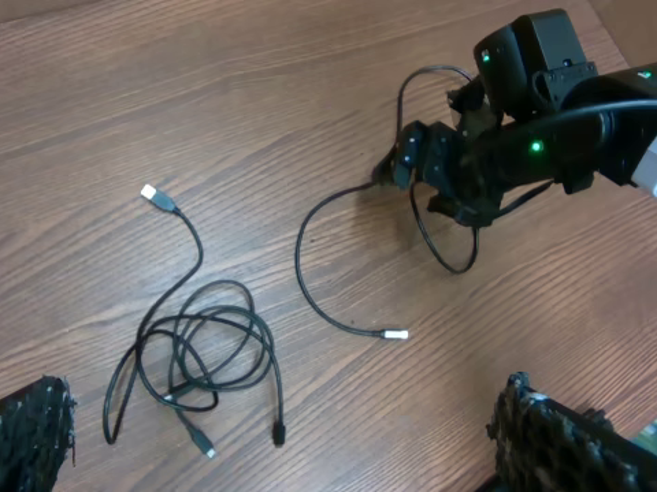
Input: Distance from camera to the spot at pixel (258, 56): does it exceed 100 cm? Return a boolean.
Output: False
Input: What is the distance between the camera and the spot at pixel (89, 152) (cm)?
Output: 49.3 cm
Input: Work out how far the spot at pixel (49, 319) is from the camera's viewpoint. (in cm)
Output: 44.1 cm
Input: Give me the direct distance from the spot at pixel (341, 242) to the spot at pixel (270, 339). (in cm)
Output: 14.9 cm
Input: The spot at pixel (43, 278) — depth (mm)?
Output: 448 mm
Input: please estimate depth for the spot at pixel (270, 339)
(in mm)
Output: 504 mm
